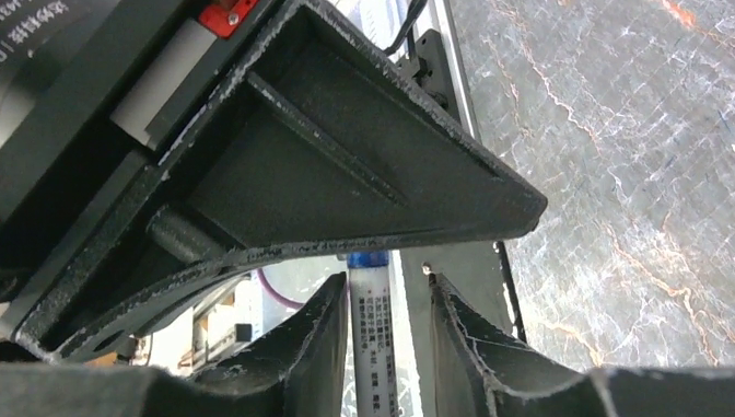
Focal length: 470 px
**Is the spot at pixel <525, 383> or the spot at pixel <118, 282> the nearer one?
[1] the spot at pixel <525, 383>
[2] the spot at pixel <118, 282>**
[1] the spot at pixel <525, 383>

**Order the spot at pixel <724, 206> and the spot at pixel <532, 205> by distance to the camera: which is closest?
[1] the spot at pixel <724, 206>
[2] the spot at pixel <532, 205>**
[2] the spot at pixel <532, 205>

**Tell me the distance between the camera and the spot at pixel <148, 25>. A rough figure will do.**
4 inches

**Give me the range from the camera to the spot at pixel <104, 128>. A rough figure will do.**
4 inches

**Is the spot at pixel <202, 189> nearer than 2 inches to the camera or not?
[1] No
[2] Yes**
[1] No

